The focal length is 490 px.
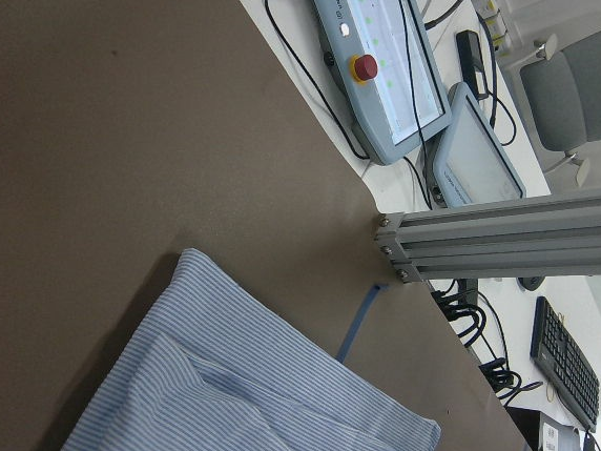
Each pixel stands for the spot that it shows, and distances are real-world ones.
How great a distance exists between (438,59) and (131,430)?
76.5 centimetres

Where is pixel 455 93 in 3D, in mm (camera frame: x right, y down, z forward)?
(256, -219, 799)

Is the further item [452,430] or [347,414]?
[452,430]

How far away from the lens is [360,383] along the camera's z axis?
0.39m

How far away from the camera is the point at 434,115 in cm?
71.8

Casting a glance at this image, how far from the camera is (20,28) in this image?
0.823 ft

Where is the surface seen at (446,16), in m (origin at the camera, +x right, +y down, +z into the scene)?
(0.238, -0.342, 0.791)

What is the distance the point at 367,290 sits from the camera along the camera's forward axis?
1.440ft

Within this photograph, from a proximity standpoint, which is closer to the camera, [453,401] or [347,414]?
[347,414]

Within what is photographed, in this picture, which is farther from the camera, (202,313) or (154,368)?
(202,313)

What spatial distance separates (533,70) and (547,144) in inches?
13.61

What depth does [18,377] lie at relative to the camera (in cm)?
23.4

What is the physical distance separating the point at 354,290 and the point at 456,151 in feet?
1.42

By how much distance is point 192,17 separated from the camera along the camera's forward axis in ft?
1.08

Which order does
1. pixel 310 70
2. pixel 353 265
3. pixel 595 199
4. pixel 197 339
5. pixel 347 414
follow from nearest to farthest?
pixel 197 339
pixel 595 199
pixel 347 414
pixel 353 265
pixel 310 70

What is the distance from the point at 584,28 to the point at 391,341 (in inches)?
86.34

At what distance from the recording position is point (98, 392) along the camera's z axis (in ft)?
0.83

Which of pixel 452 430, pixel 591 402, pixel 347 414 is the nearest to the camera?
pixel 347 414

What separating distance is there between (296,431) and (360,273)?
14.3 centimetres

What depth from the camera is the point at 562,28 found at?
2.11 m

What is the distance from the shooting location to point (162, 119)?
1.003 ft

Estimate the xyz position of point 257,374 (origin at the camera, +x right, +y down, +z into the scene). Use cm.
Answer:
(-2.9, 10.2, 33.5)

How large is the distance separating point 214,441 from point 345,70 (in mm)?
435
